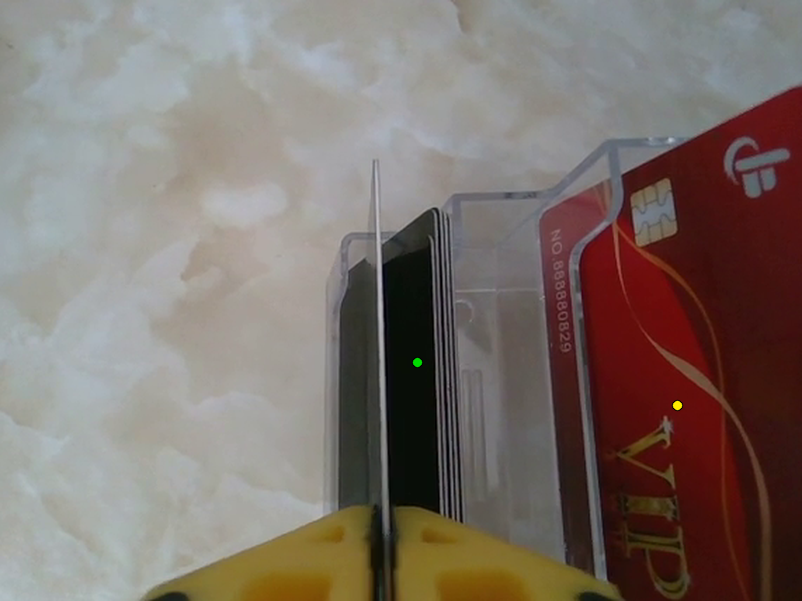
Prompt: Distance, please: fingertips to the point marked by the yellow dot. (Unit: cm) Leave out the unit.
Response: 5.4

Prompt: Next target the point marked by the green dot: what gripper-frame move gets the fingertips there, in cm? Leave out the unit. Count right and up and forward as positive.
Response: [0.7, 1.5, 3.2]

